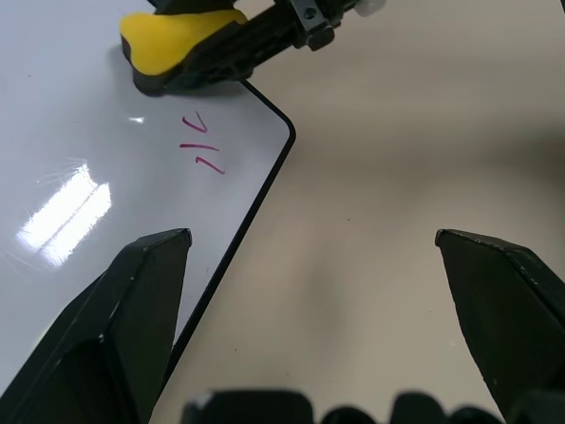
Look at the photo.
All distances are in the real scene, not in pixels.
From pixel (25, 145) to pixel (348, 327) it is 16 centimetres.
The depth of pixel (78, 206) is 16 centimetres.
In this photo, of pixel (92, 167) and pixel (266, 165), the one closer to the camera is pixel (92, 167).
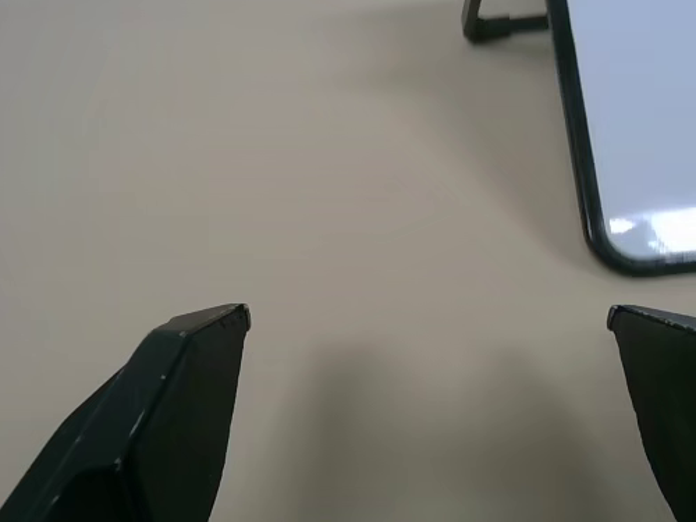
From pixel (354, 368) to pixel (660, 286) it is 8 centimetres.
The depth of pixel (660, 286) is 14 centimetres.
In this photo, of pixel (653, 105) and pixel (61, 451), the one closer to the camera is pixel (61, 451).
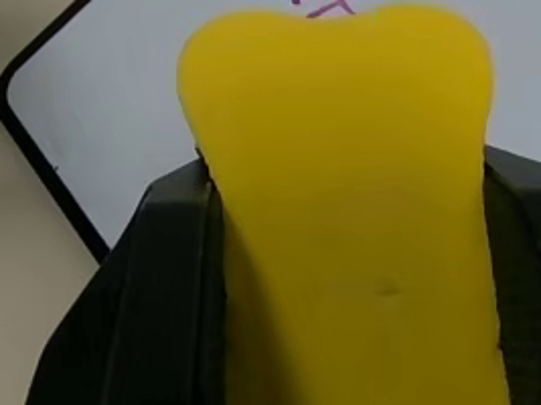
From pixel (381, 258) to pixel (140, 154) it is 14 centimetres.
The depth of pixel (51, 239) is 22 centimetres.
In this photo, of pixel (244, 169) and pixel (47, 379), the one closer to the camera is pixel (47, 379).
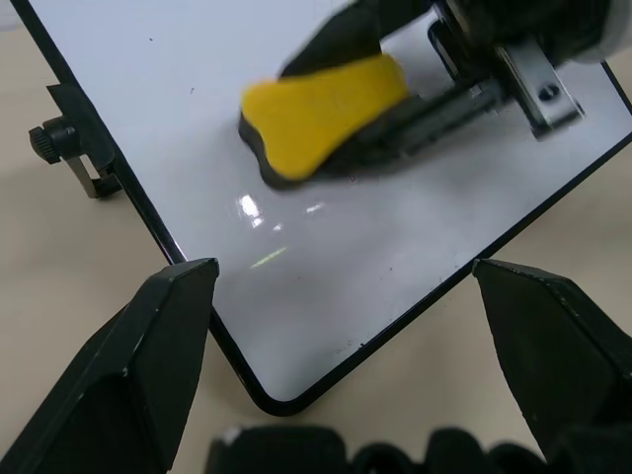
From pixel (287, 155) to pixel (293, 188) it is 2 centimetres.
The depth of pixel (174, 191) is 14 centimetres.
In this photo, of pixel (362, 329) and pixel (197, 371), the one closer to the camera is pixel (197, 371).
